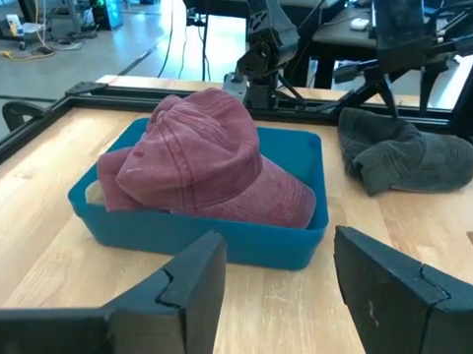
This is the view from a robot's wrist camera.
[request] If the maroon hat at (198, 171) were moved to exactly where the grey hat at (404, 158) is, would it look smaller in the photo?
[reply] yes
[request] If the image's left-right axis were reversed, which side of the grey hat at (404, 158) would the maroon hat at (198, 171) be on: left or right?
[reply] right
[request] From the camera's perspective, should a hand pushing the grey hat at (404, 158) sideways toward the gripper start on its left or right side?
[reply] right
